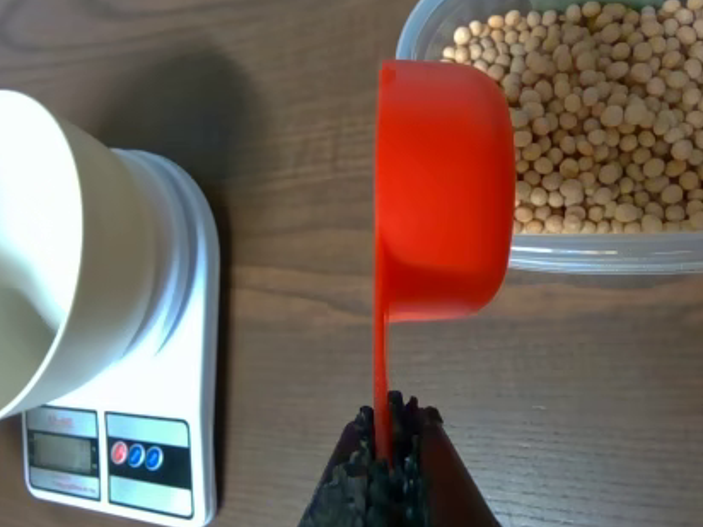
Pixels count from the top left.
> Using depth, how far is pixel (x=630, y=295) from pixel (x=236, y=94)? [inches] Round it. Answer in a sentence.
The actual distance between pixel (x=630, y=295) and pixel (x=236, y=94) is close to 10 inches.
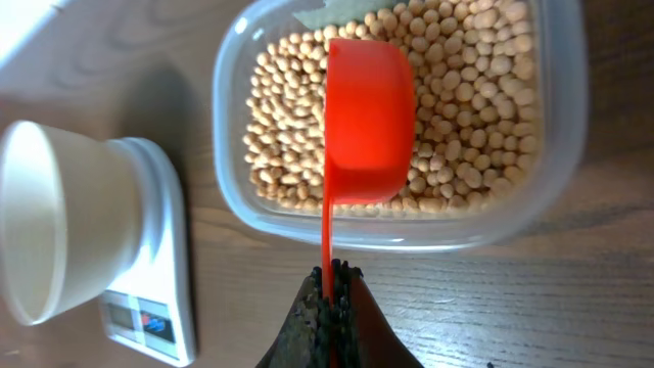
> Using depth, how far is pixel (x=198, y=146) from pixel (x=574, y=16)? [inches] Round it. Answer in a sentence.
The actual distance between pixel (x=198, y=146) and pixel (x=574, y=16) is close to 11 inches.
